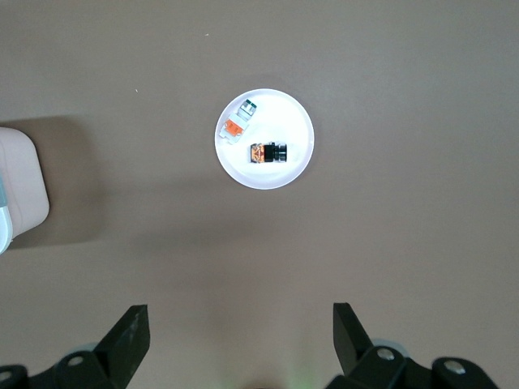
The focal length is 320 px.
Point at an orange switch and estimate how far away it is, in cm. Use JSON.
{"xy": [268, 151], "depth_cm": 57.8}
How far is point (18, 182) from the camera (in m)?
0.534
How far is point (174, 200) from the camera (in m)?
0.627
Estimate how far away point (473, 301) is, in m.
0.648
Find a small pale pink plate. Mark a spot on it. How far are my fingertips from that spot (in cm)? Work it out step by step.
Where the fingertips would meet: at (240, 309), depth ≈ 16.4 cm
Small pale pink plate: at (276, 173), depth ≈ 60.4 cm
Forward = object depth − fingertip depth = 60.4 − 16.4 = 44.0 cm
Right of the fingertips ≈ 3.9 cm
Down from the fingertips ≈ -10.2 cm
Distance = √(forward² + right² + down²) = √(44.0² + 3.9² + (-10.2)²) = 45.3 cm
